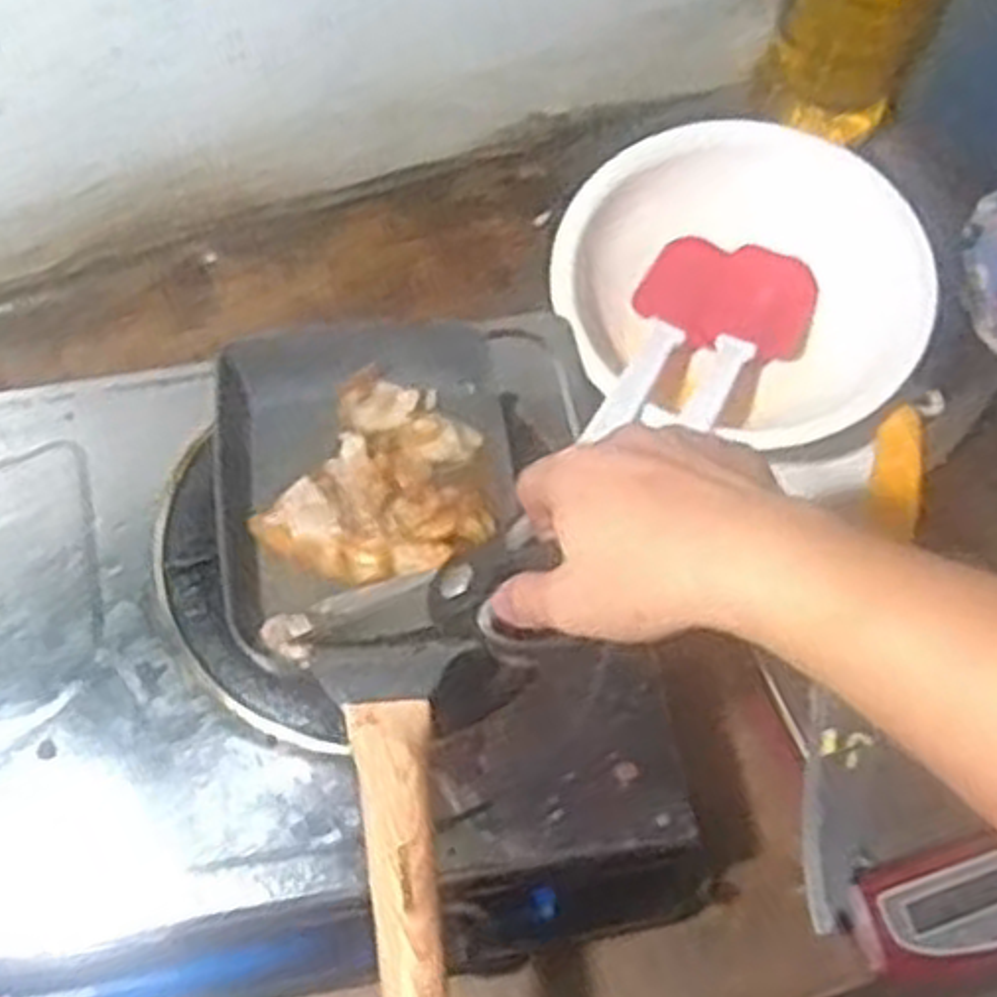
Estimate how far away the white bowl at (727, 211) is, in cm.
84.5
